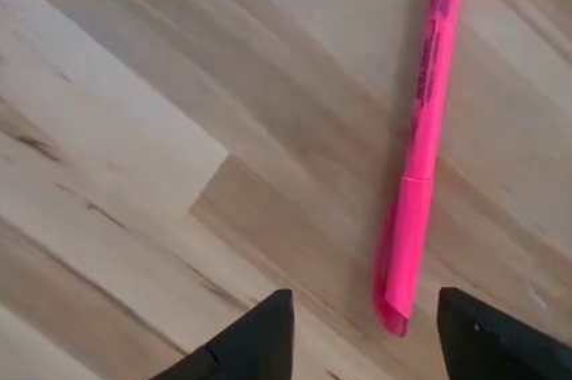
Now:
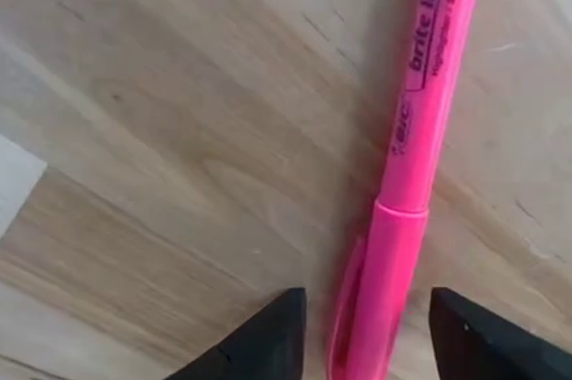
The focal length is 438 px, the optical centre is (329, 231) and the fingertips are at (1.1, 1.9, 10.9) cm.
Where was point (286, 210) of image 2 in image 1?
[350, 183]
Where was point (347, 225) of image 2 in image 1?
[386, 195]
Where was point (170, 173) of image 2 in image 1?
[290, 159]
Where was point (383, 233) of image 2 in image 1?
[406, 195]
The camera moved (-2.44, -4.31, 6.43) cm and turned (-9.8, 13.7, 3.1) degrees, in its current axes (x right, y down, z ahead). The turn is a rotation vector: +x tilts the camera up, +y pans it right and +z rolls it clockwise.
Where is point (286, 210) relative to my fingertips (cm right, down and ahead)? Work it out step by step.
Match in image 1: (350, 183)
Lens distortion: small
Without the rotation = (350, 183) rotated by (9.8, -13.7, -3.1) degrees = (238, 105)
Shift in y = 105 - 210 = -105 px
Pixels from centre = 105 - 231 = -126 px
Depth = (focal length × move down - pixels from centre × move ahead) / shift = (438 × (-4.31) - (-126) × 6.43) / (-105) = (-1887.78 - (-810.18)) / (-105) = -1077.6 / (-105) = 10.3 cm
Right of the camera = (x - centre x) × depth / focal length = (286 - 329) × 10.3 / 438 = -1.0 cm
Down from the camera = (y - centre y) × depth / focal length = (210 - 231) × 10.3 / 438 = -0.5 cm
Offset = (right, down, depth) - fingertips = (-1.0, -0.5, 10.3) - (1.1, 1.9, 10.9) = (-2.1, -2.4, -0.6) cm
Between the fingers? no
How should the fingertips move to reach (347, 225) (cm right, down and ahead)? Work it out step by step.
Match in image 1: (386, 195)
Lens distortion: small
Without the rotation = (386, 195) rotated by (9.8, -13.7, -3.1) degrees = (276, 117)
Shift in y = 117 - 225 = -108 px
Pixels from centre = 117 - 231 = -114 px
Depth = (focal length × move down - pixels from centre × move ahead) / shift = (438 × (-4.31) - (-114) × 6.43) / (-108) = (-1887.78 - (-733.02)) / (-108) = -1154.76 / (-108) = 10.7 cm
Right of the camera = (x - centre x) × depth / focal length = (347 - 329) × 10.7 / 438 = 0.4 cm
Down from the camera = (y - centre y) × depth / focal length = (225 - 231) × 10.7 / 438 = -0.1 cm
Offset = (right, down, depth) - fingertips = (0.4, -0.1, 10.7) - (1.1, 1.9, 10.9) = (-0.7, -2.0, -0.2) cm
Between the fingers? no
